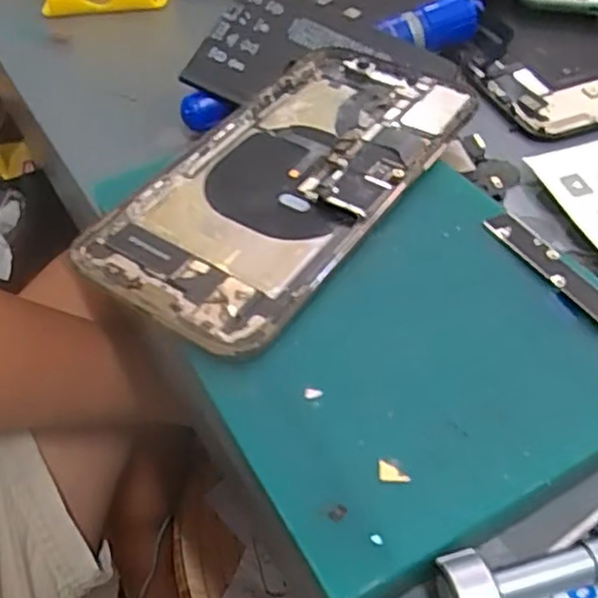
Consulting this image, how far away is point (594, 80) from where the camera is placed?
0.272 metres

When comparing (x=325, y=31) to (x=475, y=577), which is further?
(x=325, y=31)

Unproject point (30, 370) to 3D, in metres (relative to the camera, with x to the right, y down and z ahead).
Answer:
(-0.160, 0.043, 0.389)

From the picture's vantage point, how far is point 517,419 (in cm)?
15.7

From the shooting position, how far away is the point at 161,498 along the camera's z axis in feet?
2.140

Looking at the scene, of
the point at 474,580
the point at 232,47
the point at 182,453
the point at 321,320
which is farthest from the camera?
the point at 182,453

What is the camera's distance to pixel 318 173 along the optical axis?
217mm

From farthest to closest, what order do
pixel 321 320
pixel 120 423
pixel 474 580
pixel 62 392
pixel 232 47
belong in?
pixel 120 423 → pixel 62 392 → pixel 232 47 → pixel 321 320 → pixel 474 580

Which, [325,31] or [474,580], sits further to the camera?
[325,31]

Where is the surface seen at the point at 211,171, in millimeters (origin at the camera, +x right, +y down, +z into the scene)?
(-30, -43, 224)

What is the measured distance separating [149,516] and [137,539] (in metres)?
0.037

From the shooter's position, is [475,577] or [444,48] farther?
[444,48]

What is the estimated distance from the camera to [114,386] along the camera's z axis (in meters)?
0.431

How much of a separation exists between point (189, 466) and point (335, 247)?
0.489 metres

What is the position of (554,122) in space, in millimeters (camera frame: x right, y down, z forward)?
(98, -68, 258)

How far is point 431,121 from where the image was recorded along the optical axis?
230 millimetres

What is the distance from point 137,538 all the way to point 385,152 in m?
0.581

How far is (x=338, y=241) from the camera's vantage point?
19.8cm

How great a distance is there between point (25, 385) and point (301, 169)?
249 millimetres

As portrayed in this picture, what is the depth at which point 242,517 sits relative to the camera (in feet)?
2.170

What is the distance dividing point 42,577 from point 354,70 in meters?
0.366

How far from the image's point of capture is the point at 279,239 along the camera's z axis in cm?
20.0

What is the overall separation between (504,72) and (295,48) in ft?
0.291
